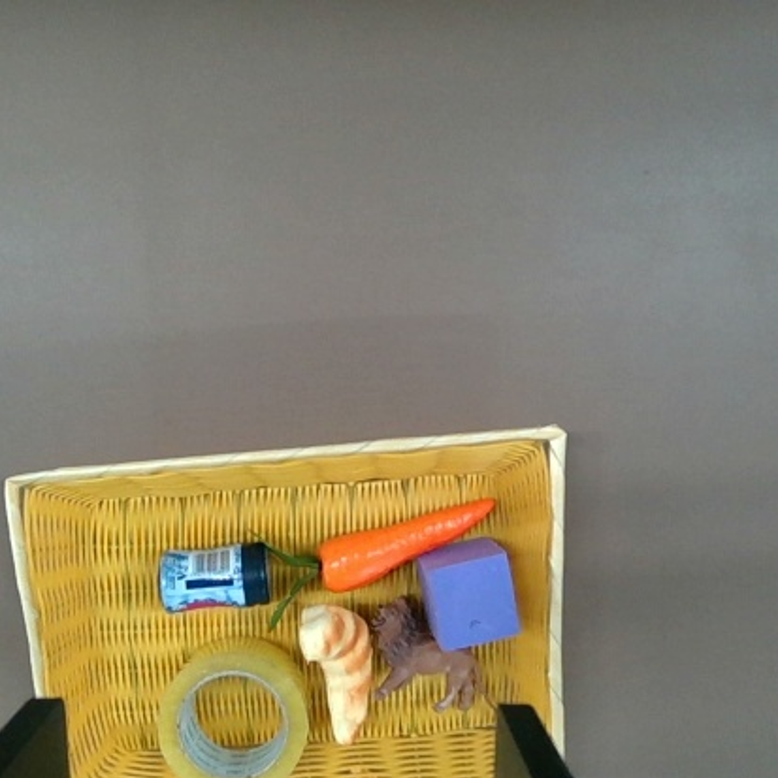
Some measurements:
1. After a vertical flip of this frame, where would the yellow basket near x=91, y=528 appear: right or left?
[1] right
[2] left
2
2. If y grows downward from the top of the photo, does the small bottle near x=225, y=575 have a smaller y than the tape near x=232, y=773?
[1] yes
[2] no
1
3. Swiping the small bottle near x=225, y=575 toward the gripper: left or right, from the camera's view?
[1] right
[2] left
1
